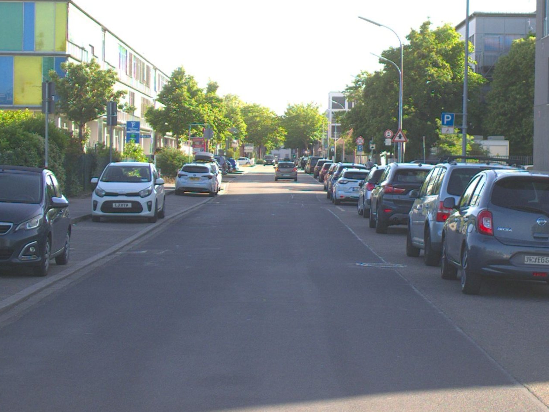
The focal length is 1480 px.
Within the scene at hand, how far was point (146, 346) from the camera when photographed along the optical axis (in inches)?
485

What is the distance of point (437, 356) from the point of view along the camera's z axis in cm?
1189

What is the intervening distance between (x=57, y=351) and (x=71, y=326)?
1837 millimetres

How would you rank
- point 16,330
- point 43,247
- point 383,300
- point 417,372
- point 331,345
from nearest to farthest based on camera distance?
point 417,372, point 331,345, point 16,330, point 383,300, point 43,247

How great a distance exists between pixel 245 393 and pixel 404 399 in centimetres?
106

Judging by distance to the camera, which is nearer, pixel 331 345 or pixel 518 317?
pixel 331 345

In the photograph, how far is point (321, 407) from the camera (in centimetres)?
930

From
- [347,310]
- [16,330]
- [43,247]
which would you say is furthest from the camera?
[43,247]

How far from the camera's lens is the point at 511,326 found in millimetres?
14351

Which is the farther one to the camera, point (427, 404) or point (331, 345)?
point (331, 345)

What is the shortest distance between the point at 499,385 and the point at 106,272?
1125 cm

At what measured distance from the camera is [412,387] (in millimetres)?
10143

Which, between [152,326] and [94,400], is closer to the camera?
[94,400]

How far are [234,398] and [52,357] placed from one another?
2451mm

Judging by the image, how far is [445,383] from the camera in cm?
1055

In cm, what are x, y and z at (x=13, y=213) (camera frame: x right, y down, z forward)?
(-346, 10, 1967)

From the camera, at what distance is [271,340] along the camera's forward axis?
12.7m

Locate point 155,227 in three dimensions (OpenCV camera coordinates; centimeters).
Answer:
(-269, 49, 3368)

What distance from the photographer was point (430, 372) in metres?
10.9

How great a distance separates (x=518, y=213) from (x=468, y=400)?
7960 millimetres

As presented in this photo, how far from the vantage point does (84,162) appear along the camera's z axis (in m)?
52.1

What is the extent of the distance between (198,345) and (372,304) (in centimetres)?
385

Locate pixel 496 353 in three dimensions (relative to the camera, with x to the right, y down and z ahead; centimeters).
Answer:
(184, 121, 1226)
